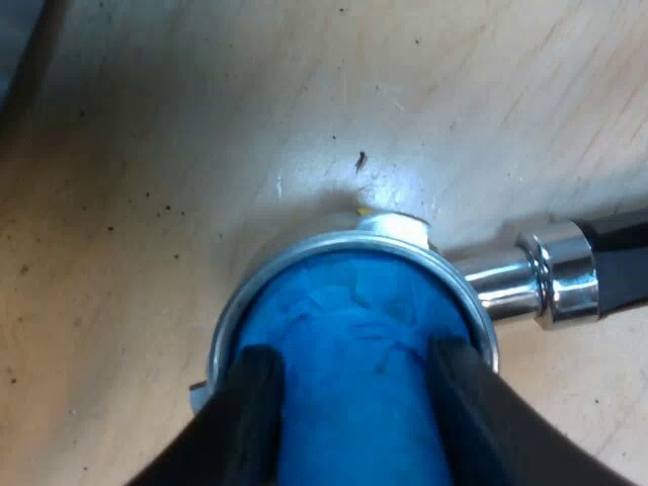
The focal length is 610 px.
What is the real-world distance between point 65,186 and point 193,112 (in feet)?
0.105

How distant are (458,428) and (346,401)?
0.062ft

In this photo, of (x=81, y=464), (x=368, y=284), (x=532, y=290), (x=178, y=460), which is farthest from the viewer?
(x=81, y=464)

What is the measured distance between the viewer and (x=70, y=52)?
0.127 metres

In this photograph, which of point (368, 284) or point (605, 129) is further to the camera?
point (605, 129)

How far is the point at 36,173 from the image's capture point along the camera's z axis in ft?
0.432

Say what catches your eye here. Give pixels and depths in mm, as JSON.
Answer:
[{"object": "wooden bench", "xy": [152, 152], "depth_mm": 134}, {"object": "metal holder", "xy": [334, 243], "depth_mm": 109}, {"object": "blue tamper", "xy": [354, 314], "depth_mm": 101}]

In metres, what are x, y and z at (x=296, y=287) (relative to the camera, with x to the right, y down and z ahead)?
(-0.006, 0.005, 0.106)

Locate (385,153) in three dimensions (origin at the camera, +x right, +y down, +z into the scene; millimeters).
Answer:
(12, -24, 139)

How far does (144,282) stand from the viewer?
0.458 feet

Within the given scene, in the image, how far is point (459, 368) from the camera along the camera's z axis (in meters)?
0.102

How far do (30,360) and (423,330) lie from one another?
0.092 m

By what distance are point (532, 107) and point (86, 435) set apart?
0.422ft

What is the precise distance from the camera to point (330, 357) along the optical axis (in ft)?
0.309

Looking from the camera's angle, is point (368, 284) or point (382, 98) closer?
point (368, 284)

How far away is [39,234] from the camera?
5.30 inches

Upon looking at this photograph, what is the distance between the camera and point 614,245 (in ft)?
0.412

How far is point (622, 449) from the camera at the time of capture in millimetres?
165
